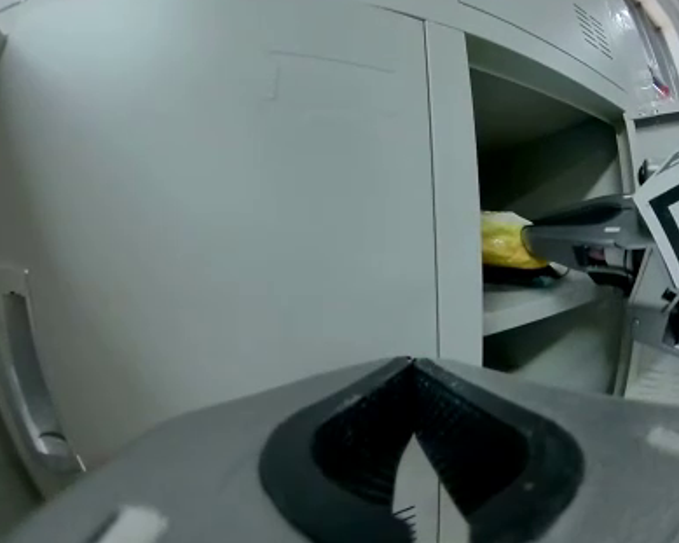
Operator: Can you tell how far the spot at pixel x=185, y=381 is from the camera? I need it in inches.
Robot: Roughly 4.5 in.
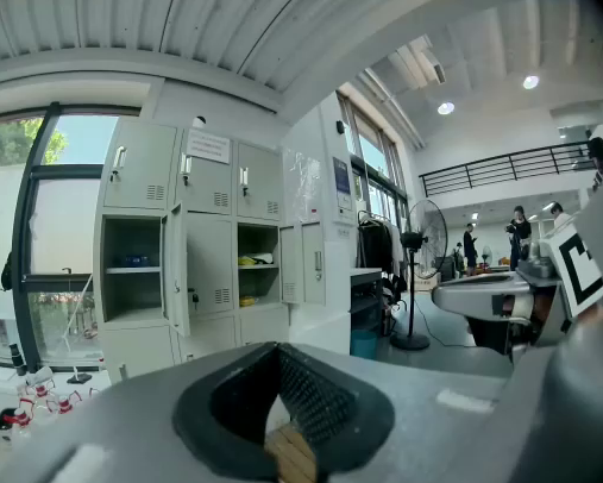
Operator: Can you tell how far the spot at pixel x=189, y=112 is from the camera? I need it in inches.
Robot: Roughly 42.5 in.
